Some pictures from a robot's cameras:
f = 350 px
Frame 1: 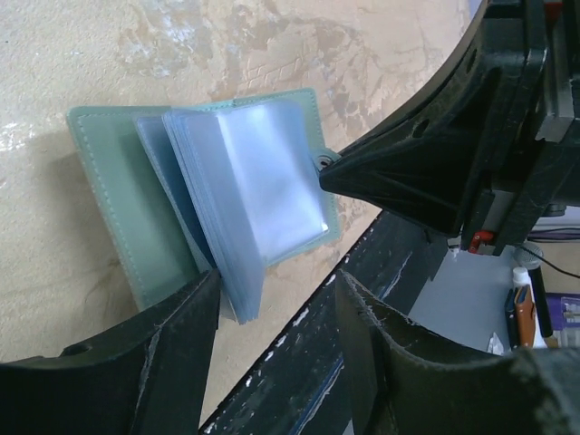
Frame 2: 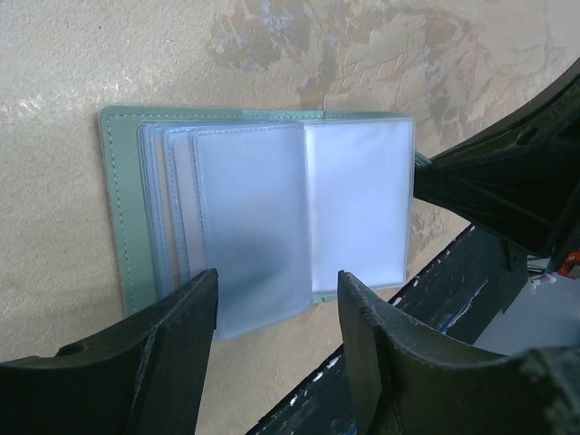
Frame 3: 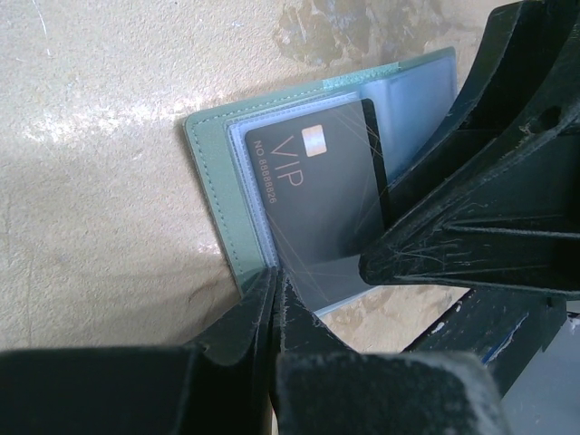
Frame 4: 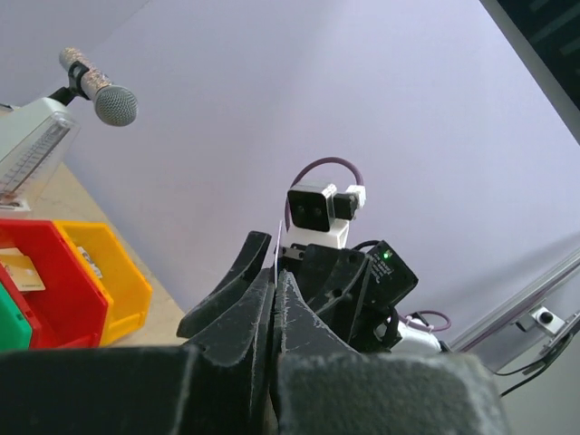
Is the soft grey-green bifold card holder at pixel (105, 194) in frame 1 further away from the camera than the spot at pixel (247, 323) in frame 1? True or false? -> False.
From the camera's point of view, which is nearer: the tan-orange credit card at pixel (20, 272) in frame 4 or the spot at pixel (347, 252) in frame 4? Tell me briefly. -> The spot at pixel (347, 252) in frame 4, it seems.
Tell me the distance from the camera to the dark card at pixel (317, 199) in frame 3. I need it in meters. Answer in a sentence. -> The camera is 0.149 m from the dark card at pixel (317, 199) in frame 3.
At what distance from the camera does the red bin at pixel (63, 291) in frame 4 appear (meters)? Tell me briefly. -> Maybe 0.453 m.
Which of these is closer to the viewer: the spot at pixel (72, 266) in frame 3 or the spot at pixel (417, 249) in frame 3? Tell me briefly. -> That would be the spot at pixel (72, 266) in frame 3.
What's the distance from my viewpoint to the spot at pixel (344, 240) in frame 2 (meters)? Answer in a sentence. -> The spot at pixel (344, 240) in frame 2 sits about 0.185 m away.
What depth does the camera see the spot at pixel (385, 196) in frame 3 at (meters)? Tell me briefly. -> Estimated at 0.158 m.
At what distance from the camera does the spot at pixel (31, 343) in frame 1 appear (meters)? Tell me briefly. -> Close to 0.138 m.
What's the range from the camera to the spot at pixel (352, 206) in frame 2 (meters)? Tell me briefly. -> 0.181 m, roughly.
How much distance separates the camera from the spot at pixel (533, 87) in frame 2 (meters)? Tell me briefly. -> I'd estimate 0.360 m.
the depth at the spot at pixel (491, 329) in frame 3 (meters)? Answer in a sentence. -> The spot at pixel (491, 329) in frame 3 sits about 0.280 m away.
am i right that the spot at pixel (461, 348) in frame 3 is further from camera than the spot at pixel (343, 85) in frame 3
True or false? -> True.
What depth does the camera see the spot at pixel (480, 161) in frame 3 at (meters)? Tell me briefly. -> It's 0.121 m away.
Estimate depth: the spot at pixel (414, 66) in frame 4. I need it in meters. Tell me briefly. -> The depth is 0.760 m.
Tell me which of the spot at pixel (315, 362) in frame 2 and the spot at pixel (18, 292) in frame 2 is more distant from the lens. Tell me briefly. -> The spot at pixel (315, 362) in frame 2 lies farther out.
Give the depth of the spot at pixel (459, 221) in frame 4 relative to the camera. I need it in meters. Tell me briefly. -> Estimated at 0.775 m.
